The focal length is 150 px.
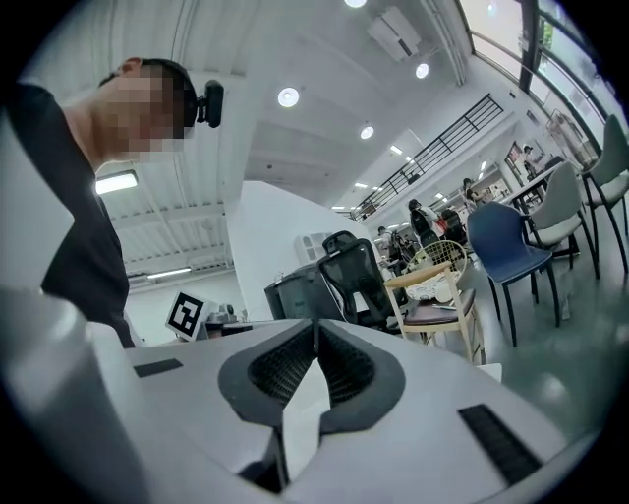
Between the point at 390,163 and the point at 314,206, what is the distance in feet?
14.059

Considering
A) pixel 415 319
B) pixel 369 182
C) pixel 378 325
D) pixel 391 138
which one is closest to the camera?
pixel 415 319

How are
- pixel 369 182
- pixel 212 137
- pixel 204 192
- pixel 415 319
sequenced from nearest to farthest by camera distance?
pixel 415 319, pixel 212 137, pixel 204 192, pixel 369 182

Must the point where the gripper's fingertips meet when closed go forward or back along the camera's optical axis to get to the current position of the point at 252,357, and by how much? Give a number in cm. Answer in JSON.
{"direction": "back", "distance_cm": 5.0}

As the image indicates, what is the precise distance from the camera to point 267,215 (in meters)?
3.095

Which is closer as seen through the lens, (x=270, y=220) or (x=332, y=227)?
(x=270, y=220)

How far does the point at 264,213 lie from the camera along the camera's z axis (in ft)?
10.079

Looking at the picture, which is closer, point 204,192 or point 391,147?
point 204,192

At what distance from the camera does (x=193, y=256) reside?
309.8 cm

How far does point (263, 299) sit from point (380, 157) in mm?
6911

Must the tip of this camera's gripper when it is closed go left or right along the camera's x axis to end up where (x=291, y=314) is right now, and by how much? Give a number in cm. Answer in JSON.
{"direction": "left", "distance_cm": 27.5}

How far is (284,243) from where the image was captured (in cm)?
303.7

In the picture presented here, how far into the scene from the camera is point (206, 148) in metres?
1.294

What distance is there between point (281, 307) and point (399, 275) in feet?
4.575

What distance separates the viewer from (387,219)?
5843 millimetres

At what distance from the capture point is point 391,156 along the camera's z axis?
17.599ft

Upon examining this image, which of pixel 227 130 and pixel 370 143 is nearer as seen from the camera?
pixel 227 130

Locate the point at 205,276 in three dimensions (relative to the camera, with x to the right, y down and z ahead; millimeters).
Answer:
(-3496, 932, 4034)

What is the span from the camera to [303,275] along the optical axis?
5.011ft

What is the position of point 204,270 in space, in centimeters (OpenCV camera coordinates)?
(-359.1, 75.9, 411.3)

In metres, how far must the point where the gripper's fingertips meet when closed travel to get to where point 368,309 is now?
1.134

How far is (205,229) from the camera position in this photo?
2672 millimetres

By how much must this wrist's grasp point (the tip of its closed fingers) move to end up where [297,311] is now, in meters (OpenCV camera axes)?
(-0.195, 0.630, 1.380)

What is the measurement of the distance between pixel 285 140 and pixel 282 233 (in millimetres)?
3838

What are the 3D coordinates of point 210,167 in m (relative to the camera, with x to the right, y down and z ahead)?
(-1.371, -1.022, 1.561)

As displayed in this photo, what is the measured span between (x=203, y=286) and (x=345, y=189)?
6.998m

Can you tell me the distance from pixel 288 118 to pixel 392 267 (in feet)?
17.621
